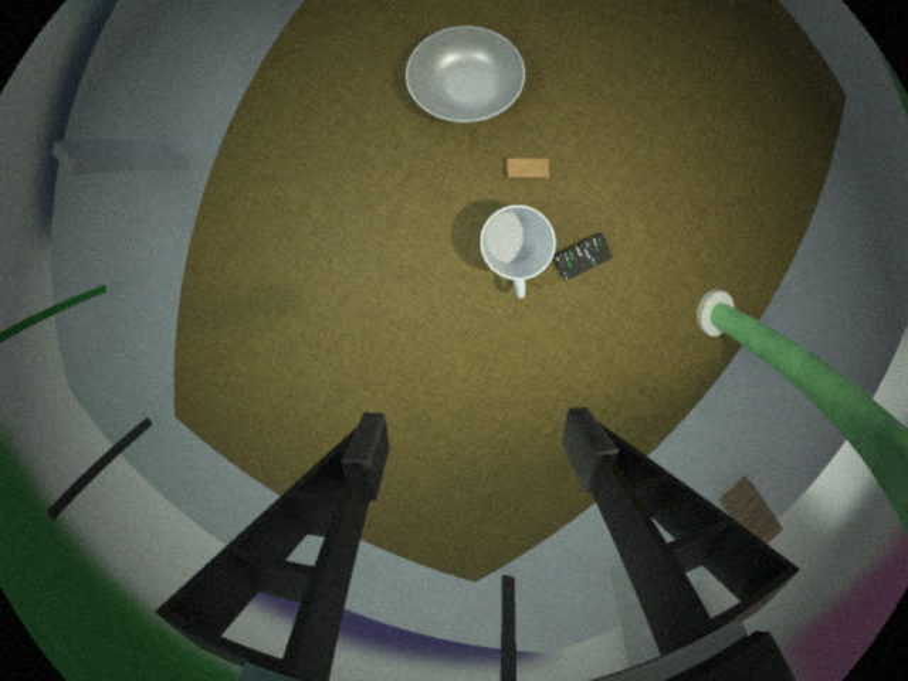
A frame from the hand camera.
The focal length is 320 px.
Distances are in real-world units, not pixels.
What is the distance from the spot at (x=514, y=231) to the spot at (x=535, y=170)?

10.1 cm

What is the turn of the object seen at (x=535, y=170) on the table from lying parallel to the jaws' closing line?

3°

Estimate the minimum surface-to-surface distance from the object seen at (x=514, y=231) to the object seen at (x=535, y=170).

4.9 cm

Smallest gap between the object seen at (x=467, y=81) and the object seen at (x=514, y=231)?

13.1 cm

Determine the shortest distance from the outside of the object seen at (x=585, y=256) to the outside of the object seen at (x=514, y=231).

2.7 cm

